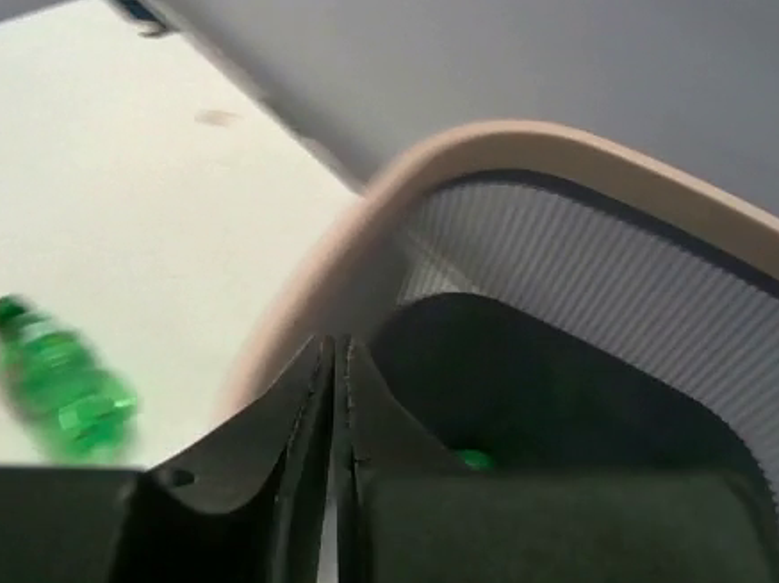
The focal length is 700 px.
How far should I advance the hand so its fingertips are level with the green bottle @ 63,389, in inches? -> approximately 6 in
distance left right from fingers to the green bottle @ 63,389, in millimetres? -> 202 mm left
